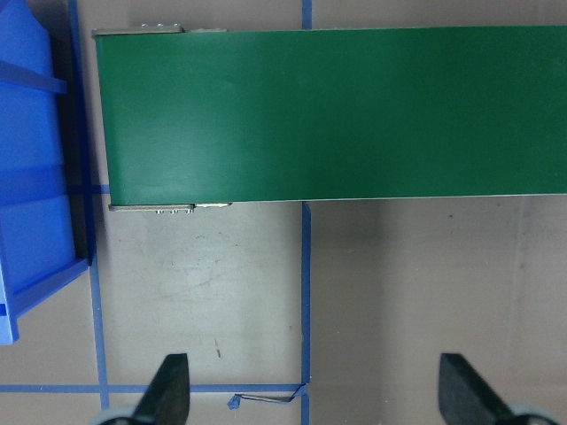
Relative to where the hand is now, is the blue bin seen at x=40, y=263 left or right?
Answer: left
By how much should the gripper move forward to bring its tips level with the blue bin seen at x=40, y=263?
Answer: 8.9 in
